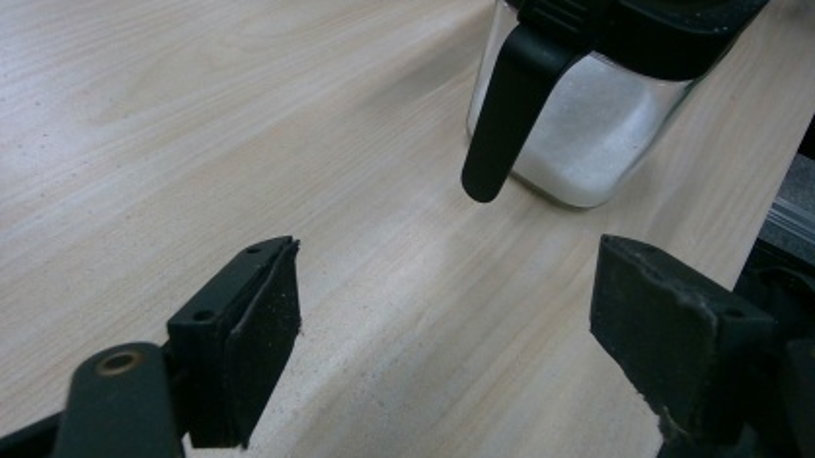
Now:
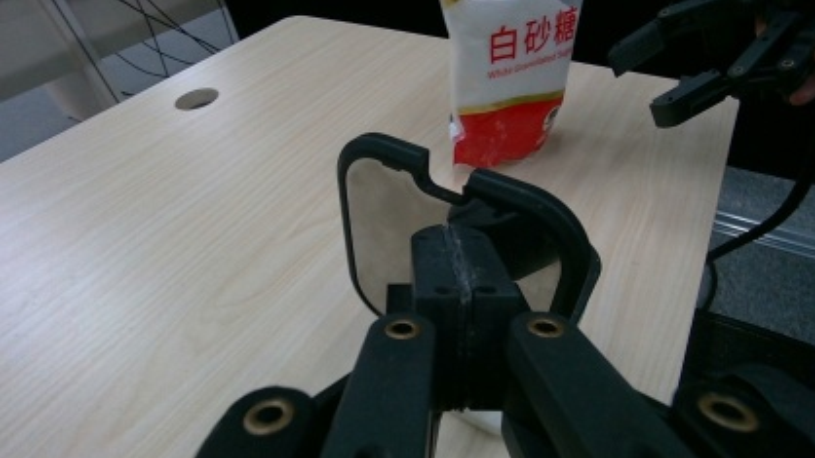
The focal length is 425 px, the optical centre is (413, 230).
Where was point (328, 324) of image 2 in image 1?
[373, 75]
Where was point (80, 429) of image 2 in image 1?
[62, 108]
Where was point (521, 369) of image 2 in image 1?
on the gripper
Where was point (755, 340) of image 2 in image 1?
[788, 258]
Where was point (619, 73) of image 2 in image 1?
out of view
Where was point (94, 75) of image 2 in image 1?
out of view
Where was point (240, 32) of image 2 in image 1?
out of view
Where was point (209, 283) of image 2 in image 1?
[235, 13]
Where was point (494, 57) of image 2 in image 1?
out of view
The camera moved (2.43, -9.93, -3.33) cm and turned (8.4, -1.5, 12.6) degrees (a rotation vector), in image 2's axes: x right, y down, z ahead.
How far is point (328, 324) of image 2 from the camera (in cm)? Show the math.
Match in image 1: (373, 75)
Lens distortion: small
Without the rotation = (373, 75) rotated by (-8.4, 1.5, -12.6) degrees = (361, 153)
Disparity in y = 153 - 324 = -171 px
Pixels from centre = 153 - 230 = -77 px
Depth = (focal length * move down - pixels from centre * move ahead) / disparity = (425 * (-9.93) - (-77) * (-3.33)) / (-171) = (-4220.25 - 256.41) / (-171) = -4476.66 / (-171) = 26.2 cm
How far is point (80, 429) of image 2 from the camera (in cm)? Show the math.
Match in image 1: (62, 108)
Lens distortion: small
Without the rotation = (62, 108) rotated by (-8.4, 1.5, -12.6) degrees = (75, 249)
Disparity in y = 249 - 429 = -180 px
Pixels from centre = 249 - 230 = 19 px
Depth = (focal length * move down - pixels from centre * move ahead) / disparity = (425 * (-9.93) - 19 * (-3.33)) / (-180) = (-4220.25 - (-63.27)) / (-180) = -4156.98 / (-180) = 23.1 cm
